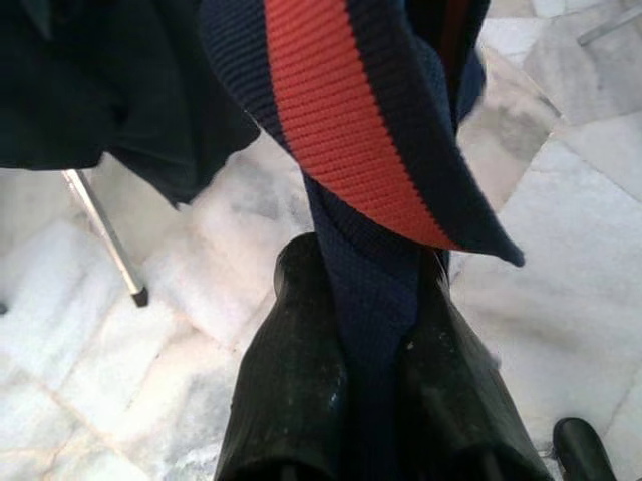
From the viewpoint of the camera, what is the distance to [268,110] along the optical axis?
5.8 centimetres

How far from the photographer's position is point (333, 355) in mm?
56

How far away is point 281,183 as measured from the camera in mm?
853

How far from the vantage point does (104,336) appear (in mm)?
775

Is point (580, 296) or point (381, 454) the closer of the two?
point (381, 454)

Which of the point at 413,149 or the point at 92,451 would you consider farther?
the point at 92,451

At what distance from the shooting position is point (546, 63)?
0.900 m

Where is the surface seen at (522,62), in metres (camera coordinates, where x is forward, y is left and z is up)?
(0.909, -0.455, 0.410)

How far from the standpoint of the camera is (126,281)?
76.2 centimetres

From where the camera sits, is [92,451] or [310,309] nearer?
[310,309]

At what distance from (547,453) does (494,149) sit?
56.3cm

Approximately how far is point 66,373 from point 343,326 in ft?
2.911

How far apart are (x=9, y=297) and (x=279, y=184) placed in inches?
24.11

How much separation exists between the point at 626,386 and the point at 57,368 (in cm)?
100.7

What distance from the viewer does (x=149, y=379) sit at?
0.737 meters

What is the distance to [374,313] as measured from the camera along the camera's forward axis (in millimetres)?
60

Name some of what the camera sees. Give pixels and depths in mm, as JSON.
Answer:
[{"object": "striped fabric", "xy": [341, 110], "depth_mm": 57}]

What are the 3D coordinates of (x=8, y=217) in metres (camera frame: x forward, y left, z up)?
(0.907, 0.715, 0.056)
